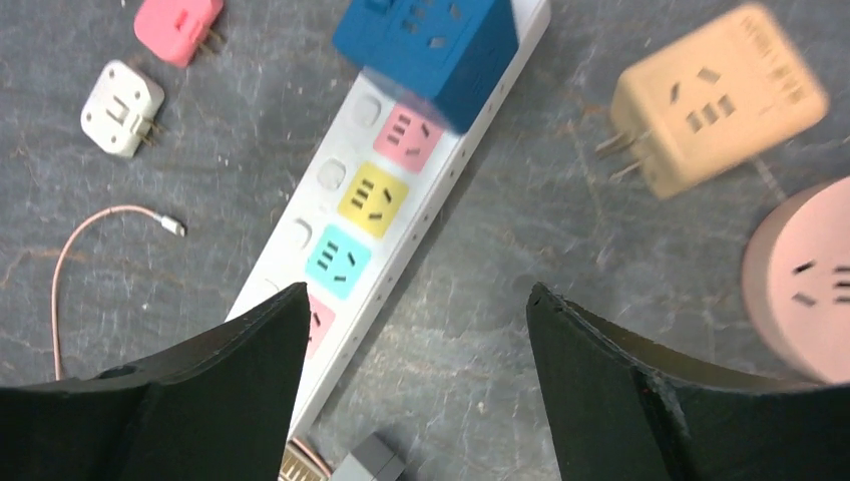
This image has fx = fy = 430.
A shout from the camera bounces off each object. Which of the pink round socket at pixel (795,275) or the pink plug at pixel (172,22) sends its echo back quicker?

The pink round socket.

If my eyes are on the pink plug at pixel (172,22) and I'm where the camera is, should I glance left or right to spot the pink round socket at pixel (795,275)?

Right.

Which way, left or right in the camera's view, would the pink plug at pixel (172,22) move if kicked on the side turned toward the pink round socket at pixel (795,275)?

Left.

When painting this scene from back to front, would the pink round socket at pixel (795,275) be painted before the pink plug at pixel (172,22)?

No.

